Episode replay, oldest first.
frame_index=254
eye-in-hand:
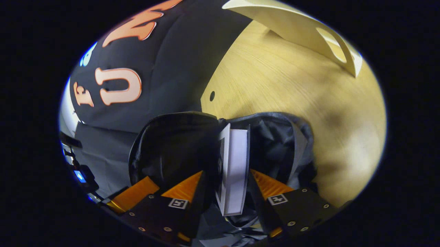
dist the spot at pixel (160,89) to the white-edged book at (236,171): 24.9 inches
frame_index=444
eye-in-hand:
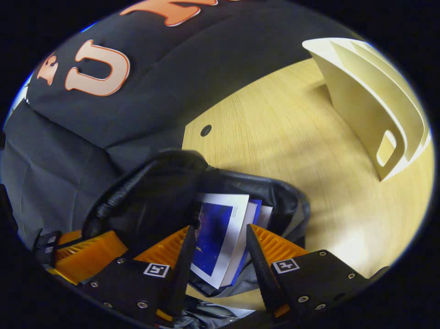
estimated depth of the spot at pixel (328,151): 9.0 inches
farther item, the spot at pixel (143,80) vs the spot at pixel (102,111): The spot at pixel (102,111)
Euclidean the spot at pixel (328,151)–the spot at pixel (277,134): 5.4 inches
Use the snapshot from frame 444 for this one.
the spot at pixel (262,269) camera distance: 2.7 inches
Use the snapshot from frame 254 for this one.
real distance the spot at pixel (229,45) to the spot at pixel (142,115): 29.5 inches
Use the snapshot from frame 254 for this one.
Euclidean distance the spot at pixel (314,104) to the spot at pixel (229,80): 13.6 inches
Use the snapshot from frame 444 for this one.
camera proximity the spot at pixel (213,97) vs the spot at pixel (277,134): The spot at pixel (277,134)
